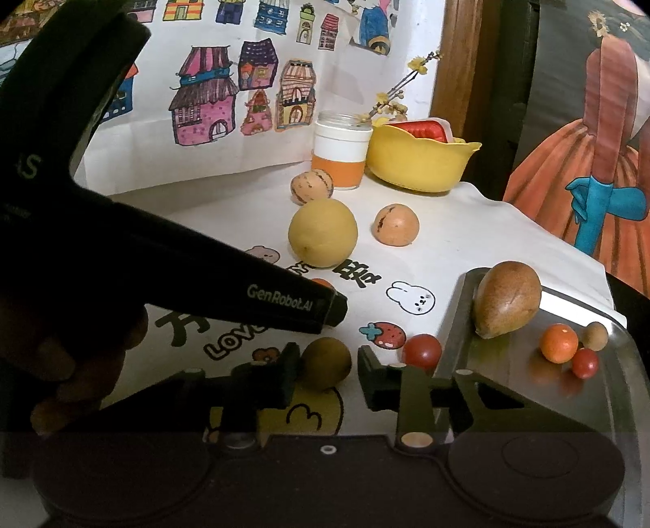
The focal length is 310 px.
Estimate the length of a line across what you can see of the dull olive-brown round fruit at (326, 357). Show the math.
Actual size: about 2.9 cm
Opposite edges: (321, 391), (330, 337)
Apparent size = sqrt((330 - 321)^2 + (391 - 337)^2) = 55 px
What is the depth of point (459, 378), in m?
0.082
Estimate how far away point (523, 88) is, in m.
0.529
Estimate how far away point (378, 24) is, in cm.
38.9
